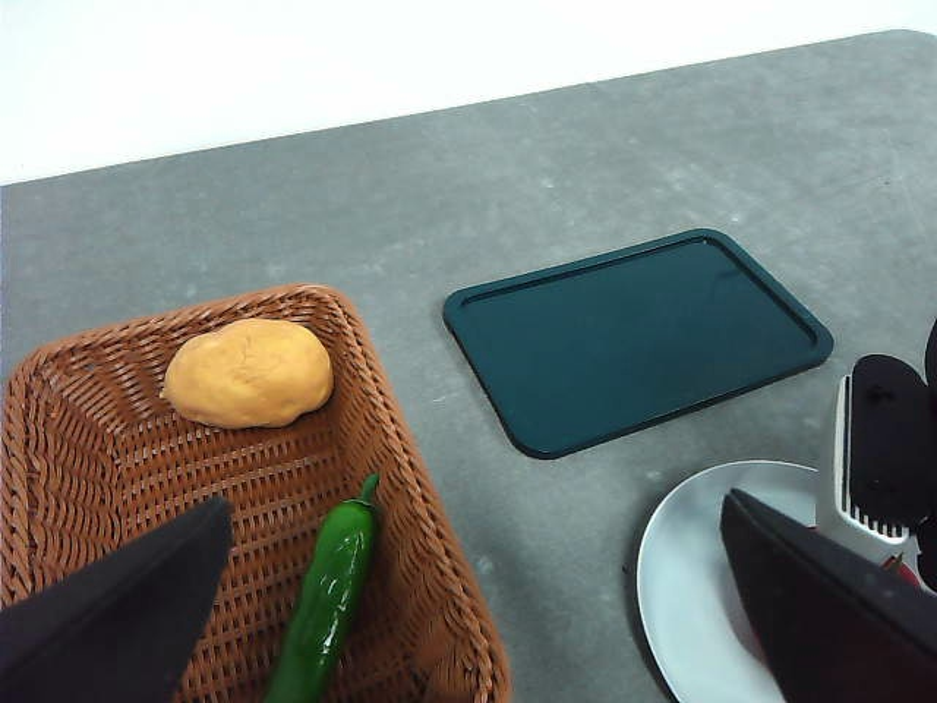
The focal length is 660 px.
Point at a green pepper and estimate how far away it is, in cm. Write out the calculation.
Position in the image: (331, 593)
Edge pixels: (302, 582), (357, 600)
Apparent size = sqrt((357 - 302)^2 + (600 - 582)^2) = 58 px
Physical size ≈ 2.9 cm
Depth = focal length * physical size / apparent size = 660 * 2.9 / 58 = 33.0 cm
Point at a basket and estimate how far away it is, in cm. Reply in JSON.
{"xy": [425, 484], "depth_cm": 34.7}
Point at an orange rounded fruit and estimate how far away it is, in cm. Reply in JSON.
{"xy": [248, 371], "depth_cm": 38.4}
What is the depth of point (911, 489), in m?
0.239
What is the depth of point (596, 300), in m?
0.542
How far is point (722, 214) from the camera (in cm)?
64.2
